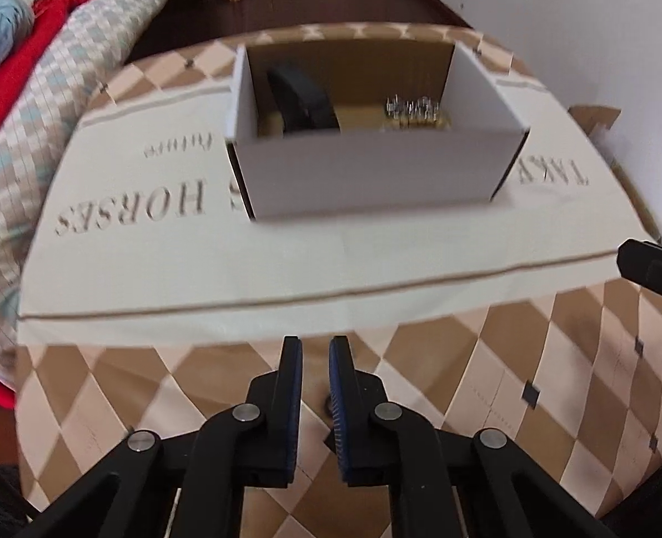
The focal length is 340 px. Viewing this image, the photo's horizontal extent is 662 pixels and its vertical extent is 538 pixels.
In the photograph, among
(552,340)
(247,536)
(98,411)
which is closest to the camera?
(247,536)

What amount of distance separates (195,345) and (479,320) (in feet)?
0.56

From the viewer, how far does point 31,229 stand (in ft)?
0.91

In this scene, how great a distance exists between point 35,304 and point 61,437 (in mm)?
107

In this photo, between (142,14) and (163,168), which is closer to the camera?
(163,168)

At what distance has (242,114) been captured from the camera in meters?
0.19

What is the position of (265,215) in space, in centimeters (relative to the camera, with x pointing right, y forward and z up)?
(-4.3, 22.0, 3.5)

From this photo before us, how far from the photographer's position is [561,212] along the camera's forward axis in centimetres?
23.5

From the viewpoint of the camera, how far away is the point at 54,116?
310 millimetres

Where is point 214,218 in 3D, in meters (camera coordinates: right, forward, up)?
(-0.081, 0.225, 0.035)

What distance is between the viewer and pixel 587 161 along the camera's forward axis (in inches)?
10.54

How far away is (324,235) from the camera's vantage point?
21.9 cm

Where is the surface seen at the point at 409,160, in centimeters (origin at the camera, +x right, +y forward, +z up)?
(4.6, 18.8, 6.3)

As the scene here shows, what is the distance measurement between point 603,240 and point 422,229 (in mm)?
176

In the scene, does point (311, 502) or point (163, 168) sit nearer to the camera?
point (311, 502)

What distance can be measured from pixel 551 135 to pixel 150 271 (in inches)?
15.13

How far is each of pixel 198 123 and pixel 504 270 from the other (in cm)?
27.8

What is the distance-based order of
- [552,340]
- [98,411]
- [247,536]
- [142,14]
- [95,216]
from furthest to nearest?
[142,14]
[95,216]
[552,340]
[98,411]
[247,536]

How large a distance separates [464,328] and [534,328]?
5.3 cm

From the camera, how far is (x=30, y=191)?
0.27m

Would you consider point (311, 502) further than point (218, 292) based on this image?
No

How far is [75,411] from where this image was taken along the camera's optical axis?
16.0cm

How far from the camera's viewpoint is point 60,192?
0.24 m
